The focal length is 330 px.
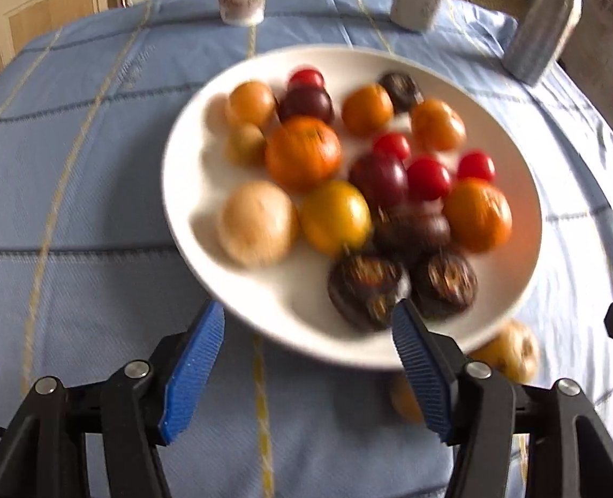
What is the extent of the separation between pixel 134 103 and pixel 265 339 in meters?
0.238

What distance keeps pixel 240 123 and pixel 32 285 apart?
187 millimetres

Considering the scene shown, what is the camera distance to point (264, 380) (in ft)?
0.540

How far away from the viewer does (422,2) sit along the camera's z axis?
0.307 meters

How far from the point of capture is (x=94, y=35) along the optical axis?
316 mm

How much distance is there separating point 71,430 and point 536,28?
512 mm

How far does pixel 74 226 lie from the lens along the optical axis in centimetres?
19.2

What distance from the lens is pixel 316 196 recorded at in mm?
167

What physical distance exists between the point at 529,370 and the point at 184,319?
7.67 inches

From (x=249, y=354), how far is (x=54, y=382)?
0.115 meters

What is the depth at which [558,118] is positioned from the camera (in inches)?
11.91

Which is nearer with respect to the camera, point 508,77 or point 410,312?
point 410,312

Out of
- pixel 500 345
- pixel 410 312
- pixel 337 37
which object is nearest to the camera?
pixel 410 312

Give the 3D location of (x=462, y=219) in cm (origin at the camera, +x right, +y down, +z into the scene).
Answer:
(8.8, -1.6, 17.2)

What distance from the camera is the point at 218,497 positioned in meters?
0.133

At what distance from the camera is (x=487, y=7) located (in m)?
0.933

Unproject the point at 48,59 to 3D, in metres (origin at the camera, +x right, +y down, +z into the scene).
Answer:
(-0.352, -0.247, 0.286)

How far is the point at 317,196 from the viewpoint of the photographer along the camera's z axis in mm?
166

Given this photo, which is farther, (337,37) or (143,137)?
(337,37)

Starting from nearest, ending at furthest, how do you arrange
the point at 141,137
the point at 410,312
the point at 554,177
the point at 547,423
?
the point at 547,423, the point at 410,312, the point at 141,137, the point at 554,177

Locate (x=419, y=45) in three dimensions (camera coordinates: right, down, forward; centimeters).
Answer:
(14.3, -25.1, 33.5)

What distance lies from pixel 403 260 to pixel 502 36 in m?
0.496

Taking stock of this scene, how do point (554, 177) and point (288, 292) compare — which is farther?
point (554, 177)
